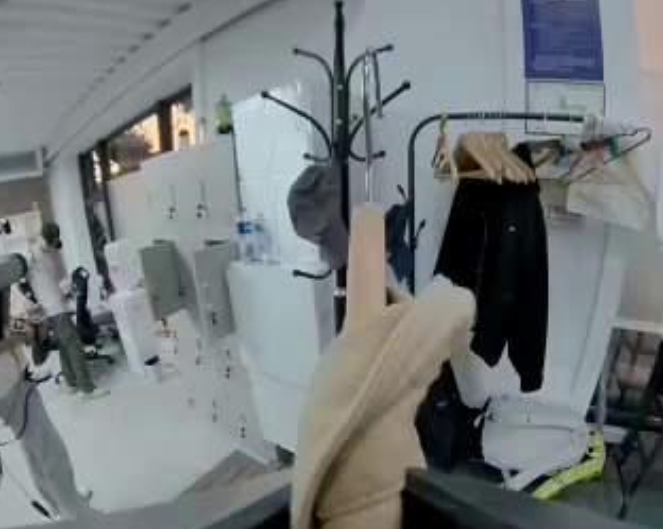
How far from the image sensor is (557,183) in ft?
3.573

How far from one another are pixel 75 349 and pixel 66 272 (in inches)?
115.22

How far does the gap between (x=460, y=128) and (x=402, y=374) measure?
1337 mm

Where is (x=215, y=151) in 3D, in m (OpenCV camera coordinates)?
(-0.539, -0.529, 1.464)

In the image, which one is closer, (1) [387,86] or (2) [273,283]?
(2) [273,283]

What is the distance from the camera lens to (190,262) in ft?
5.743

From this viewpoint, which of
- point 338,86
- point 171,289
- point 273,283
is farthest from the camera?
point 171,289

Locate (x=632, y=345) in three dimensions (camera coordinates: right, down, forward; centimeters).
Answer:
(170.5, 40.7, 134.2)

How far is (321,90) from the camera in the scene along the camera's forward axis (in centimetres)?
115.1

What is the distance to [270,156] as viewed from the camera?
1.274 meters

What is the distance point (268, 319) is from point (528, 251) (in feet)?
3.283

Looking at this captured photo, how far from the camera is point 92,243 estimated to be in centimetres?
463.6

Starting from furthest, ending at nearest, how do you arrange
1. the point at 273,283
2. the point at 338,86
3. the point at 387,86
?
the point at 387,86
the point at 273,283
the point at 338,86

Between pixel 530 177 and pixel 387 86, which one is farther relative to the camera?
pixel 387 86

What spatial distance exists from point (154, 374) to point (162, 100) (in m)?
2.680

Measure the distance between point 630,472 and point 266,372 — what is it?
178.4cm

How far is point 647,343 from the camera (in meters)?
1.284

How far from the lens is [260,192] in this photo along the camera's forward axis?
1351mm

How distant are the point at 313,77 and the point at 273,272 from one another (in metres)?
1.109

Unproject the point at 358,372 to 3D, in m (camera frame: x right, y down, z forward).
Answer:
(0.007, 0.029, 0.084)

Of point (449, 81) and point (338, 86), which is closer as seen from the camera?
point (338, 86)

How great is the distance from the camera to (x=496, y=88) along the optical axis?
1.151 metres

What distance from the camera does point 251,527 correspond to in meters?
0.060
